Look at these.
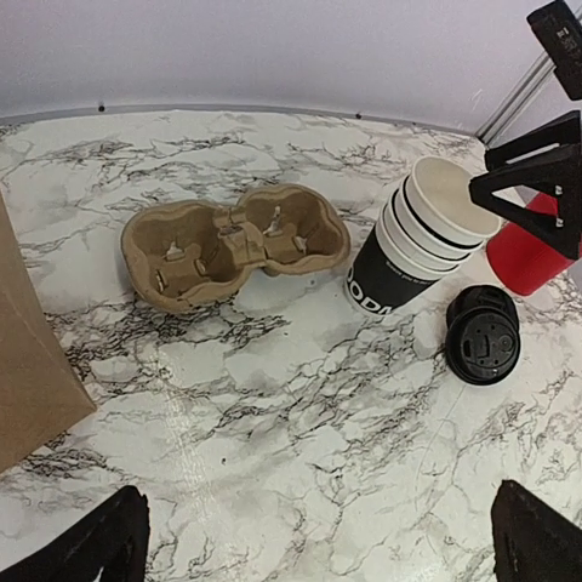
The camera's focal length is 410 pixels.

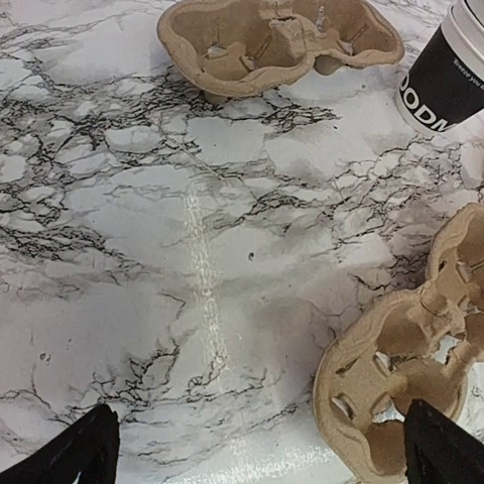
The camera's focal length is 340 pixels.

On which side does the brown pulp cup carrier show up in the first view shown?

Left.

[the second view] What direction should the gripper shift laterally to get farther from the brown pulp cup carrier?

Left.

